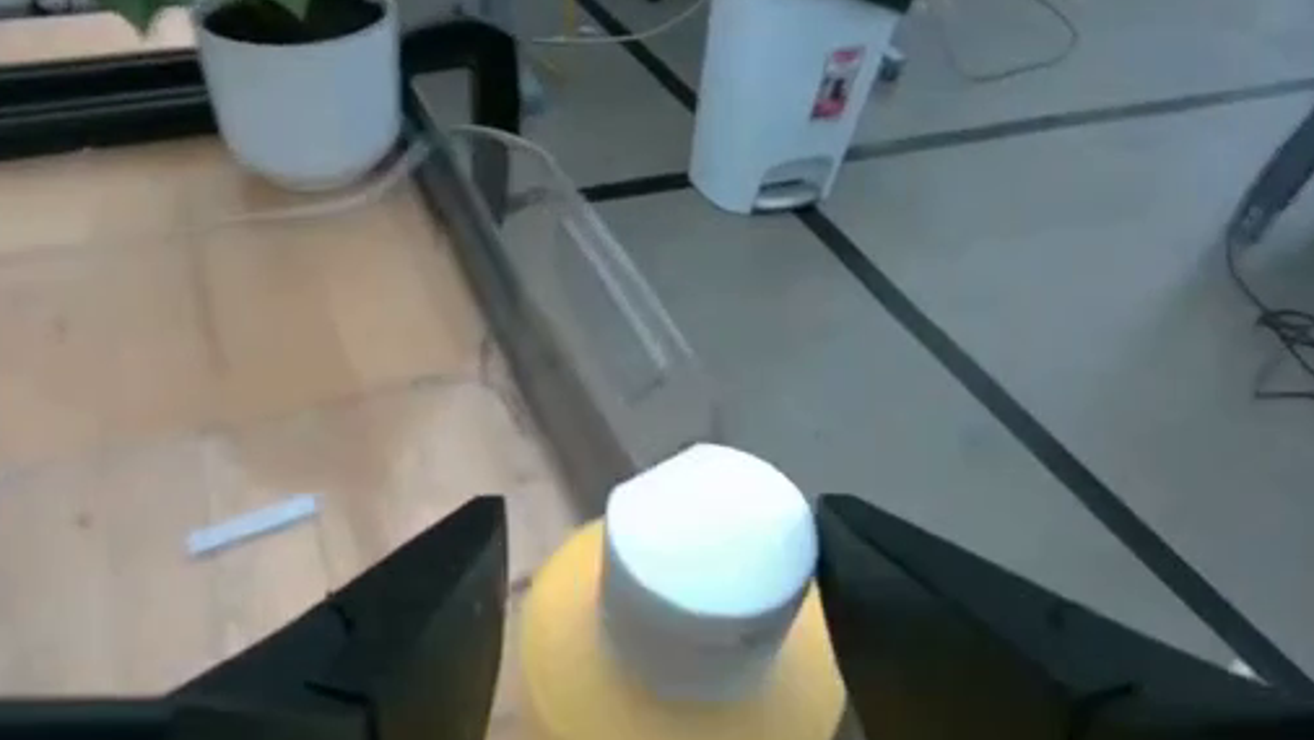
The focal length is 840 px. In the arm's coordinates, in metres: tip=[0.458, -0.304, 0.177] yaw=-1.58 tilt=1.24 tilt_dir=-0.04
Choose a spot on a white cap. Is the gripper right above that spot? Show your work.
White cap: at (710, 525)
Spot straight below the gripper: (658, 524)
Gap right in the picture ~ 0.004 m
Gap up in the picture ~ -0.007 m
Picture right, in the arm's axes = (cos(yaw), sin(yaw)) = (cos(-1.58), sin(-1.58)) = (-0.009, -1.000)
Picture up, in the arm's axes = (-sin(yaw), cos(yaw)) = (1.000, -0.009)
Move = gap right * picture right + gap up * picture up = 0.004 * (-0.009, -1.000) + (-0.007) * (1.000, -0.009) = (-0.007, -0.004) m
New position = tip + move = (0.458, -0.304) + (-0.007, -0.004) = (0.451, -0.308) m
Length of the move = sqrt((-0.007)**2 + (-0.004)**2) = 0.008 m
Lined up (within 0.02 m)? 0.008 < 0.02, so yes
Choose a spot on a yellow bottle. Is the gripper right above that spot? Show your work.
Yellow bottle: at (681, 676)
Spot straight below the gripper: (658, 524)
Gap right in the picture ~ 0.002 m
Gap up in the picture ~ -0.017 m
Picture right, in the arm's axes = (cos(yaw), sin(yaw)) = (cos(-1.58), sin(-1.58)) = (-0.009, -1.000)
Picture up, in the arm's axes = (-sin(yaw), cos(yaw)) = (1.000, -0.009)
Move = gap right * picture right + gap up * picture up = 0.002 * (-0.009, -1.000) + (-0.017) * (1.000, -0.009) = (-0.017, -0.002) m
New position = tip + move = (0.458, -0.304) + (-0.017, -0.002) = (0.441, -0.306) m
Length of the move = sqrt((-0.017)**2 + (-0.002)**2) = 0.017 m
Lined up (within 0.02 m)? 0.017 < 0.02, so yes
